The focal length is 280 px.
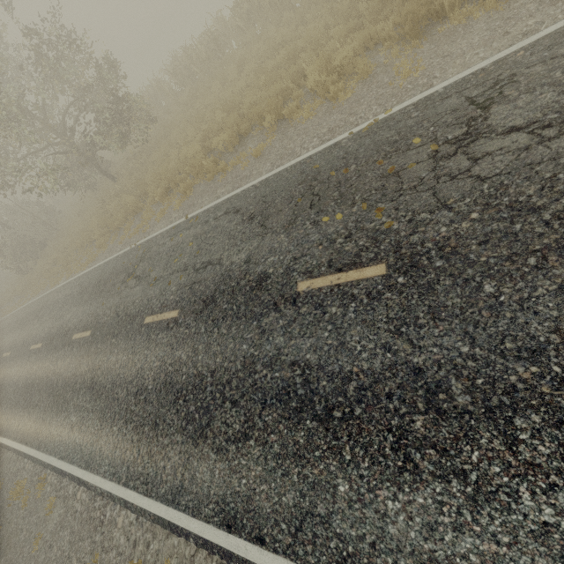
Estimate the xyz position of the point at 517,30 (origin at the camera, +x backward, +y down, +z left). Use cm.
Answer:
(-482, -430, -403)

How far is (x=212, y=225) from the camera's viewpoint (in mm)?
7895

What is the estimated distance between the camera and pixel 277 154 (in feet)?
26.0

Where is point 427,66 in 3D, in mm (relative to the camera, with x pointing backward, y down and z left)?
(-5797, -4429, -2998)

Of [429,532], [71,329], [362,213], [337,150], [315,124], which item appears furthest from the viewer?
[71,329]

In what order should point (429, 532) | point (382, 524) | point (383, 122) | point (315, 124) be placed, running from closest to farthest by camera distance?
1. point (429, 532)
2. point (382, 524)
3. point (383, 122)
4. point (315, 124)

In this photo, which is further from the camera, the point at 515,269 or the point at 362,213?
the point at 362,213

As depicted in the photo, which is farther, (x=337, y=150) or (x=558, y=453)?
(x=337, y=150)

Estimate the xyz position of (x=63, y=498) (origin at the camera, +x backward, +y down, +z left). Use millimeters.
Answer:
(-6840, 5247, 5312)

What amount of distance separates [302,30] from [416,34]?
248 inches

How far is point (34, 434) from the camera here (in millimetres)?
9008

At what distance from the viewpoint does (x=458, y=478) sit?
2695 millimetres

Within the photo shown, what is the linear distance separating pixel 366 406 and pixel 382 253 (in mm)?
2134

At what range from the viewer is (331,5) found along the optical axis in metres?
9.40

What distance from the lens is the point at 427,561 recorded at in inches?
103

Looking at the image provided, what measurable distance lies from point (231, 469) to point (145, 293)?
590 centimetres

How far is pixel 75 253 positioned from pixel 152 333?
14400 millimetres

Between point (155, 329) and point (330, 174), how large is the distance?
5.59 meters

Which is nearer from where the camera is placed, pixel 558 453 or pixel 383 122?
pixel 558 453

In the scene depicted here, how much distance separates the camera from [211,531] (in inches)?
159

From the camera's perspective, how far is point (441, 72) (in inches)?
215

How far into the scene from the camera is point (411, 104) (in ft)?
17.6
